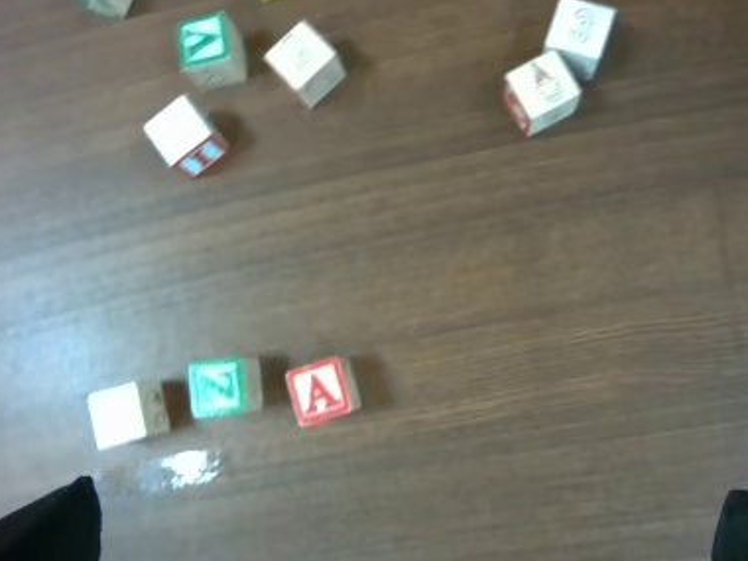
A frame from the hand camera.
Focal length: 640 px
- For a person standing opposite the camera and facing it, which side of the plain whitish cube at [581, 24] is the green-faced cube at [223, 378] on from their point of view, right or left?
- right
- Swinging the camera left or right: which one points it more at the stray cube at [191, 148]?
- left
- If I put my fingers on the right side of the green-faced cube at [223, 378], from the camera's view, are they between the green-faced cube at [223, 378] and the plain whitish cube at [581, 24]?
- yes
